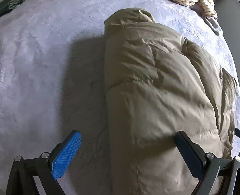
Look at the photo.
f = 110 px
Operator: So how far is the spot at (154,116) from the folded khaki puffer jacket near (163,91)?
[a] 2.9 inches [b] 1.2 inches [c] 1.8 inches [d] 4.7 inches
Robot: b
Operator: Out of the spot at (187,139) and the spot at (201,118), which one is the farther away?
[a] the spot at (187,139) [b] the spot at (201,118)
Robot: b
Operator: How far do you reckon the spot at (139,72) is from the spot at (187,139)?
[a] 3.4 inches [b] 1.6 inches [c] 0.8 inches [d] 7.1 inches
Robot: a
